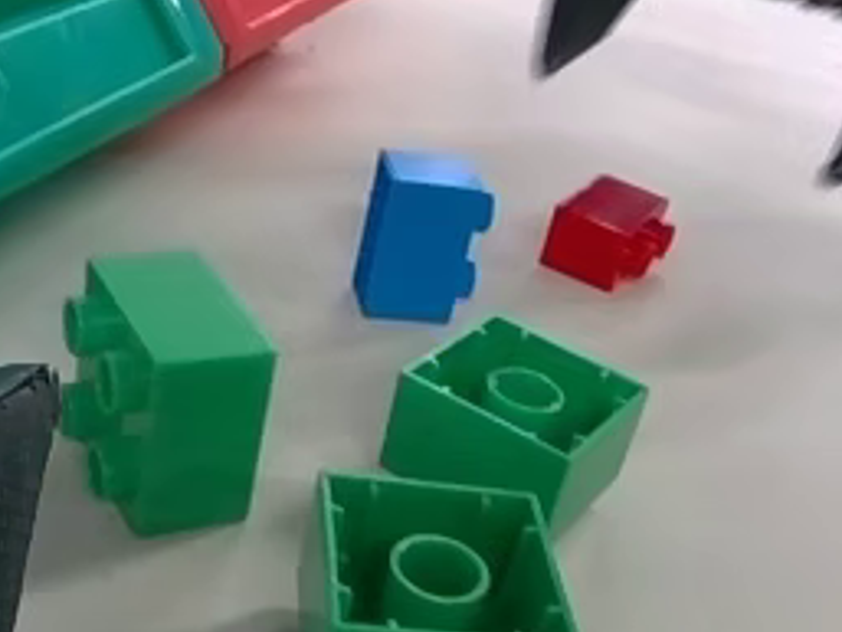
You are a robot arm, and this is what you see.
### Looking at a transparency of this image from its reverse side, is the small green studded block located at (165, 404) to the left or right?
right

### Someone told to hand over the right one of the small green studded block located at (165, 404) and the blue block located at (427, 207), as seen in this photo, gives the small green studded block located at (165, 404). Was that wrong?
yes

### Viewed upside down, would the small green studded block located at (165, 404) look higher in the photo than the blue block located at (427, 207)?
yes

